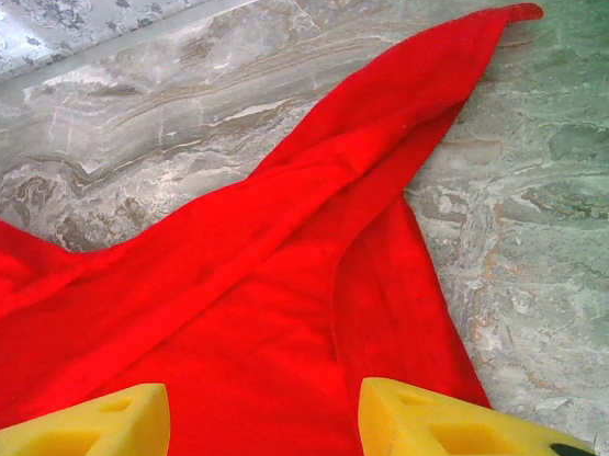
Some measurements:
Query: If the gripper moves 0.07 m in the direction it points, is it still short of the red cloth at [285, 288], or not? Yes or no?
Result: Yes.
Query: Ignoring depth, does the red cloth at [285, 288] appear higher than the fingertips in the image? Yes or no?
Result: Yes.
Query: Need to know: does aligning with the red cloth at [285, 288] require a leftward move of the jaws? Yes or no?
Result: No.
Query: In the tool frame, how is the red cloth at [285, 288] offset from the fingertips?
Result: 0.017 m right / 0.077 m down / 0.171 m forward.
